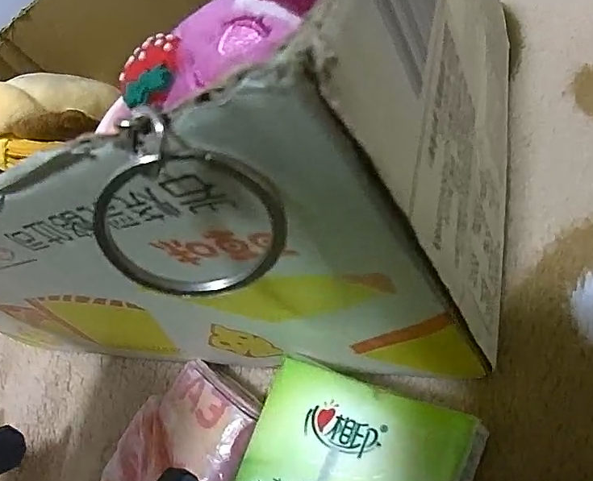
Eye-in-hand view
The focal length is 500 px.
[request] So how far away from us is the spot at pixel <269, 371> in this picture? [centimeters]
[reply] approximately 16.0 centimeters
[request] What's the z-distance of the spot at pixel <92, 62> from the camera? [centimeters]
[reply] approximately 24.7 centimeters
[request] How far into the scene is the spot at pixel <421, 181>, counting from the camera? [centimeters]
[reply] approximately 7.1 centimeters
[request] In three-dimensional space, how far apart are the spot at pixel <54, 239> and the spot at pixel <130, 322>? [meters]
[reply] approximately 0.056 meters
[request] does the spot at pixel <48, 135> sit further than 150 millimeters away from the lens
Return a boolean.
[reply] true
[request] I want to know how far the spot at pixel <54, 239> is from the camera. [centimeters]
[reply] approximately 8.7 centimeters
